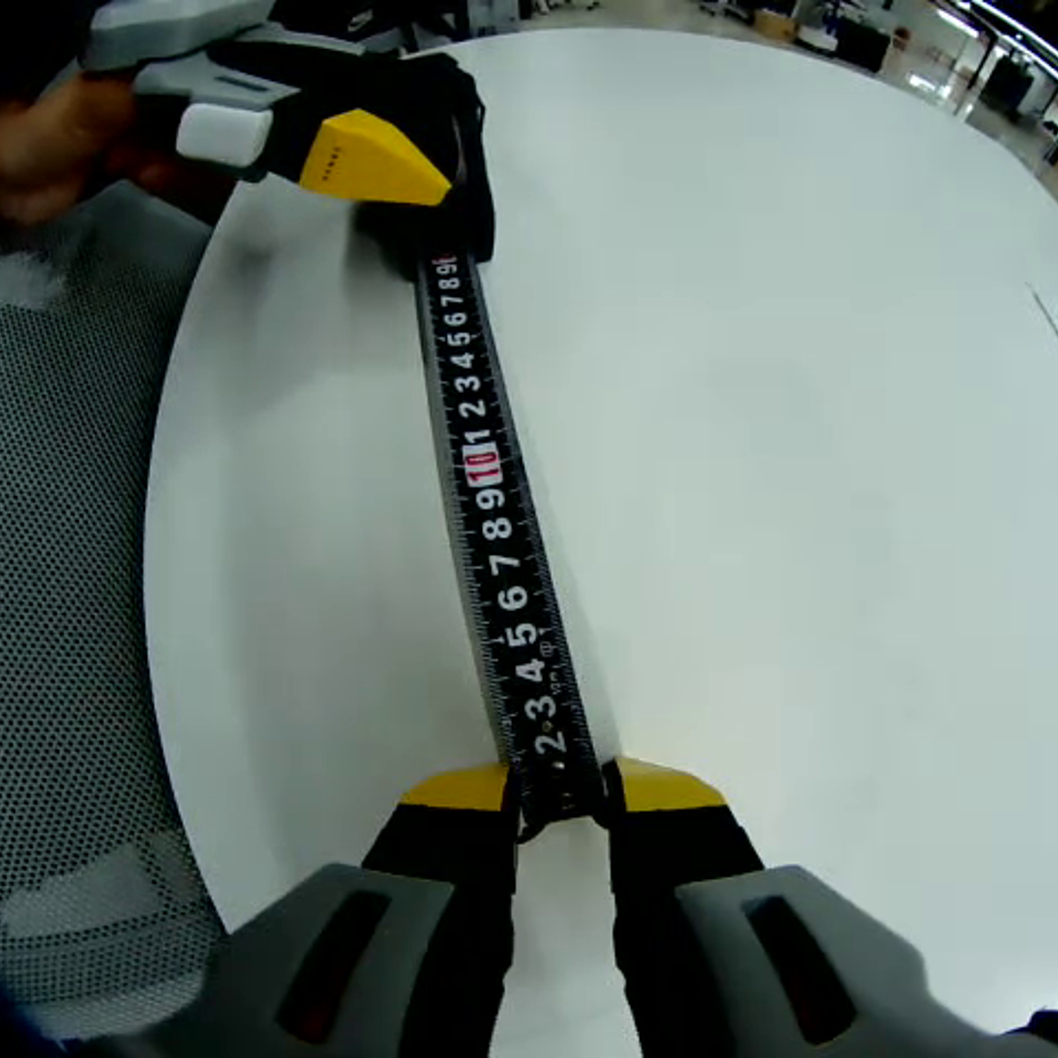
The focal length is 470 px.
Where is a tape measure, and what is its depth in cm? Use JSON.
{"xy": [505, 578], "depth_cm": 12.2}
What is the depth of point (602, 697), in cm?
13.2
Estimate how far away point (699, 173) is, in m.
0.183
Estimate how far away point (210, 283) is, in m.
0.182
